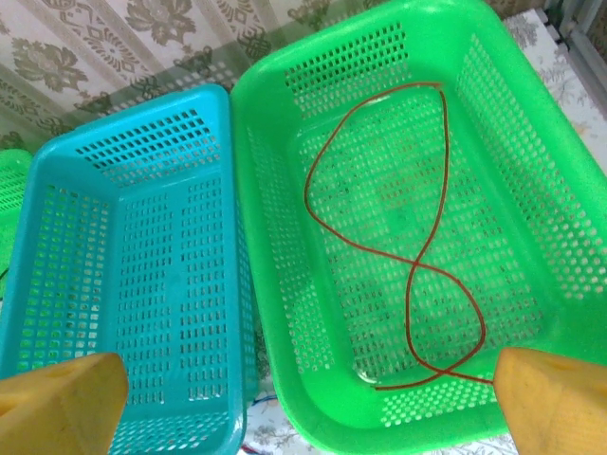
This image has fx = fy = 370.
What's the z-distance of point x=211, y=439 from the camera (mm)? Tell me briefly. Point x=211, y=439 is at a depth of 284mm.
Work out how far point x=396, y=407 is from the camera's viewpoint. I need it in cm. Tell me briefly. Relative to the camera, point x=396, y=407 sits at a depth of 28.9cm.
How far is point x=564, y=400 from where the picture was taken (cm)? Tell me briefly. From where the picture was taken, point x=564, y=400 is about 7.0cm away.
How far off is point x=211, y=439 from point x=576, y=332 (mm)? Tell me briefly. The 3D distance between point x=576, y=332 and point x=211, y=439 comes to 299mm.
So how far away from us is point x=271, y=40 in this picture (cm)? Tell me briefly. The camera sees point x=271, y=40 at a depth of 41.8cm.
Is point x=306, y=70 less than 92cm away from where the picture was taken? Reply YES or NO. YES
